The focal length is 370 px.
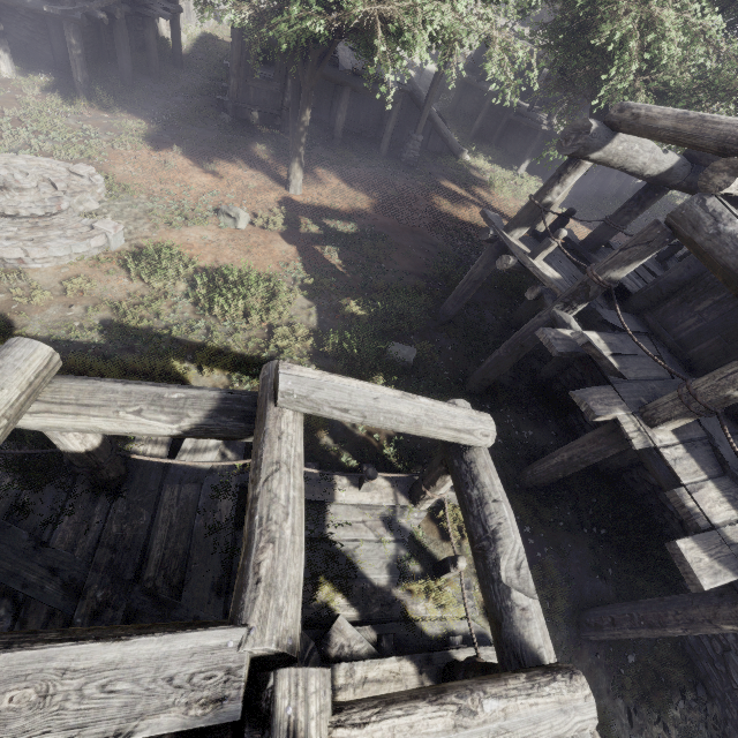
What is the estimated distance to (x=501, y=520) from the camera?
3.78m

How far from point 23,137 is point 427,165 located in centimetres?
1522

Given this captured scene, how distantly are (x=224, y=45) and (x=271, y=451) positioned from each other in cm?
2834

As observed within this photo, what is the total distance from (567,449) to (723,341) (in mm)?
3184

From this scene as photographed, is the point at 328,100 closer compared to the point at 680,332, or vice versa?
the point at 680,332

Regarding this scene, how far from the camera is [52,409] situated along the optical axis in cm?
334

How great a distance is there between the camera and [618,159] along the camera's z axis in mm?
6543

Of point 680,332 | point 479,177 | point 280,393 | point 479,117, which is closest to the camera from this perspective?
point 280,393

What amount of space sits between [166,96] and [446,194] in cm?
1231

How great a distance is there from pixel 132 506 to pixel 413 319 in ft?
23.0

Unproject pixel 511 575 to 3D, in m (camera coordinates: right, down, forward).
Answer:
(1.36, 1.98, 3.54)

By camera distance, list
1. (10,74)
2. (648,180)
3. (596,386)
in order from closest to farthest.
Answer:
1. (596,386)
2. (648,180)
3. (10,74)

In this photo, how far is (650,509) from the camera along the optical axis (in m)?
7.01

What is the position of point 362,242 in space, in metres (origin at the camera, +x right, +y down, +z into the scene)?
(-0.20, -3.99, 11.66)

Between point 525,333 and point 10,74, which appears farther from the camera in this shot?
point 10,74

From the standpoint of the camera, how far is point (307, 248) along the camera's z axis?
10.7 metres

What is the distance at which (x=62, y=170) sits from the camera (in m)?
9.45

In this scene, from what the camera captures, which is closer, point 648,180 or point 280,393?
point 280,393

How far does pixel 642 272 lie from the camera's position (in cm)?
914

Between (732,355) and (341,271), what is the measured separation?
8366mm

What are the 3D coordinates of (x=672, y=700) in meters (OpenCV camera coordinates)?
(5.24, 5.71, 6.36)

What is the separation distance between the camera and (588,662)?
5.91 meters

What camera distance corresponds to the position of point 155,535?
4.77m
